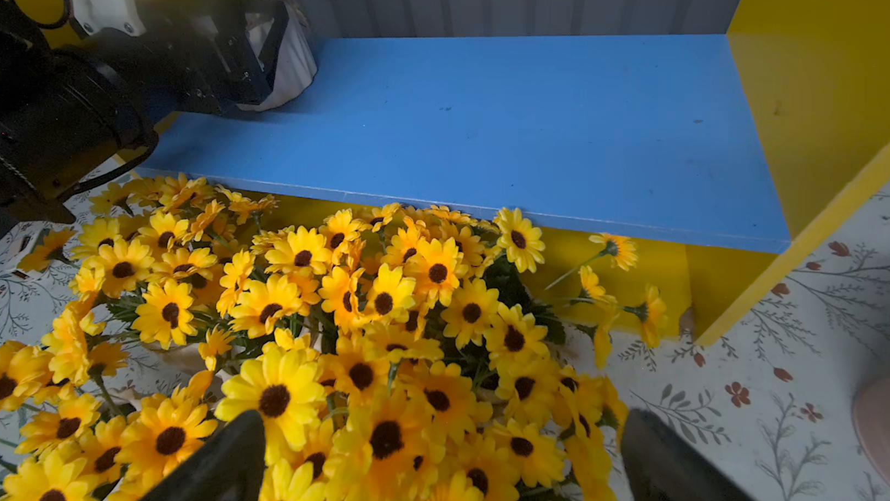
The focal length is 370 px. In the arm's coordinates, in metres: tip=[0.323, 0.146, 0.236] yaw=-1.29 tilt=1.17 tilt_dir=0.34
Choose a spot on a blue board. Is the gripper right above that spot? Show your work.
Blue board: at (508, 129)
Going straight down, the gripper lands at: (476, 482)
Error right in the picture ≈ 0.032 m
Error up in the picture ≈ 0.213 m
Picture right, in the arm's axes = (cos(yaw), sin(yaw)) = (cos(-1.29), sin(-1.29)) = (0.277, -0.961)
Picture up, in the arm's axes = (-sin(yaw), cos(yaw)) = (0.961, 0.277)
Move = error right × picture right + error up × picture up = 0.032 × (0.277, -0.961) + 0.213 × (0.961, 0.277) = (0.214, 0.028) m
Target = tip + move = (0.323, 0.146) + (0.214, 0.028) = (0.537, 0.174) m
Length of the move = √(0.214² + 0.028²) = 0.216 m
Lined up (within 0.02 m)? 0.216 ≥ 0.02, so no
